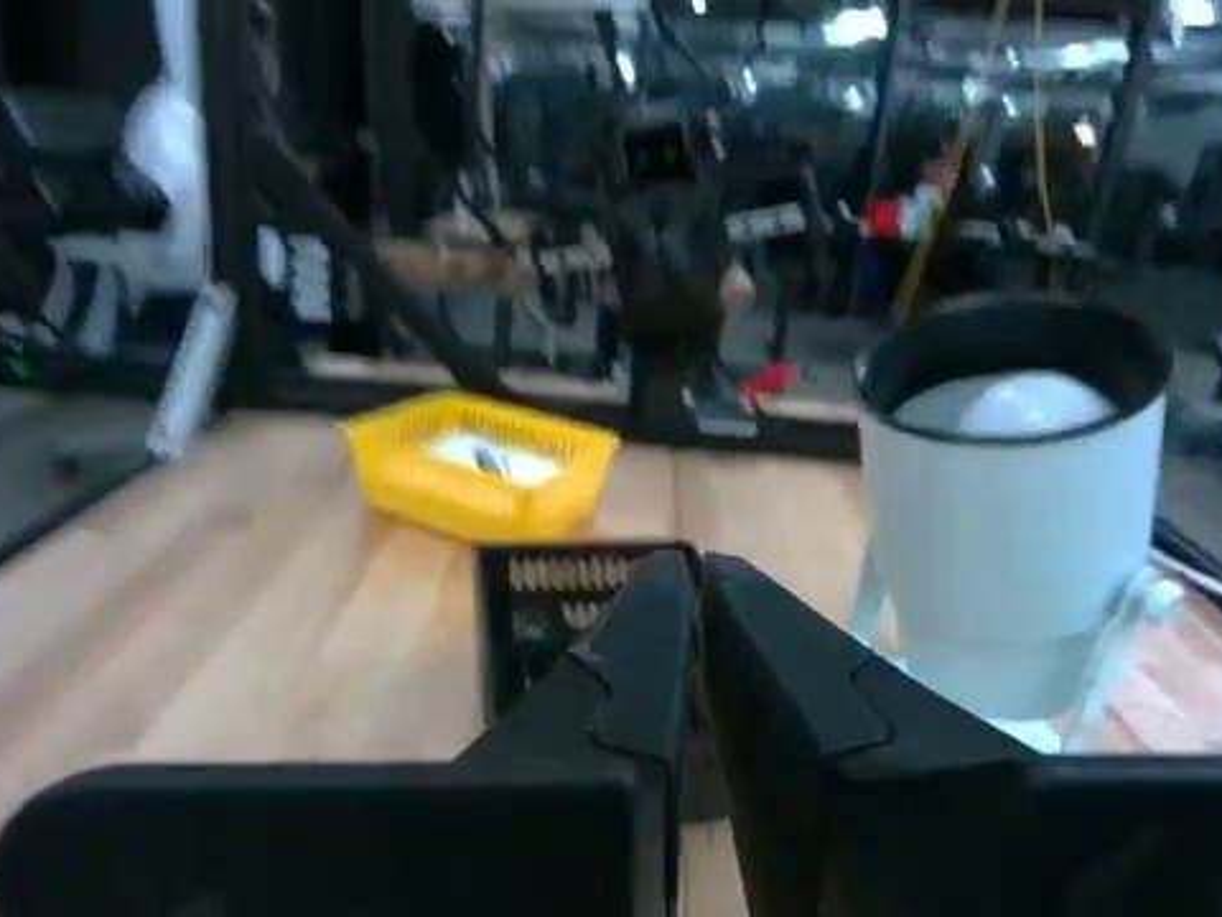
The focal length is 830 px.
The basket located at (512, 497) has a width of 0.165 meters.
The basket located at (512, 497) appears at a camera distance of 0.497 meters.
